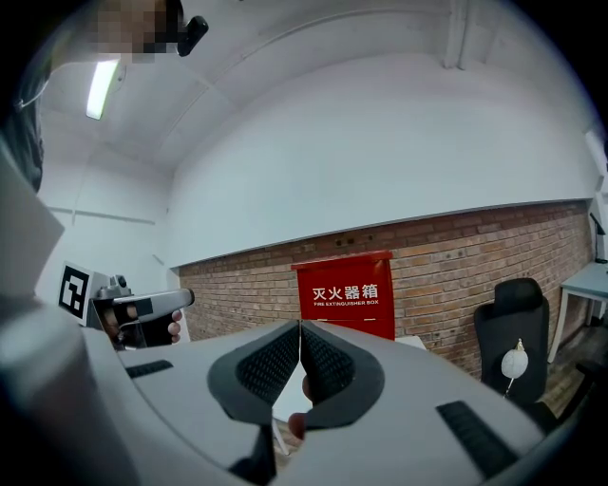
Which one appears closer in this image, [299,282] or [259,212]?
[299,282]

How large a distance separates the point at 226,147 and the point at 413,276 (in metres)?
1.981

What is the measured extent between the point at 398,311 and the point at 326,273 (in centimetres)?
58.7

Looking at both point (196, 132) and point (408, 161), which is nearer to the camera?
point (408, 161)

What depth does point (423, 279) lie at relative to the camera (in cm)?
65.9

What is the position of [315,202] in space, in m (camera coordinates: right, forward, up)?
(0.069, 0.822, 0.242)

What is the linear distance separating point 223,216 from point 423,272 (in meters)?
1.502

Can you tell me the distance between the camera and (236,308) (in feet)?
3.842

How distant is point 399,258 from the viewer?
0.727 metres

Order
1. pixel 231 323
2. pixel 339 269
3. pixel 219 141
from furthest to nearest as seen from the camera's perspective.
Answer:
1. pixel 219 141
2. pixel 231 323
3. pixel 339 269

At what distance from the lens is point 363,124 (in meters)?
0.734

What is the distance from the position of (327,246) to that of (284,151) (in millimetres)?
757

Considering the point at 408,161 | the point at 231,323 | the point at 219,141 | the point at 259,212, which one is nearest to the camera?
the point at 408,161

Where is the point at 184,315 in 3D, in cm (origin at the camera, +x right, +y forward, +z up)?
(-172.3, 158.9, -103.8)

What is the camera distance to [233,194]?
3.675ft

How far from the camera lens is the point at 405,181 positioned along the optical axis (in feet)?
2.077

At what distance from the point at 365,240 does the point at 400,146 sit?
60.2 cm

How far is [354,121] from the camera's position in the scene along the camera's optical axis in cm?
75.6

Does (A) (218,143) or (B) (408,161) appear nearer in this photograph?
(B) (408,161)

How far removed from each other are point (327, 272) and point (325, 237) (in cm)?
45.0

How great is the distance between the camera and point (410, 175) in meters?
0.622

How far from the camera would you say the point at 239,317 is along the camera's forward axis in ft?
3.762

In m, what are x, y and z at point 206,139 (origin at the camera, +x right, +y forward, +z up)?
(-1.374, 1.522, 1.480)
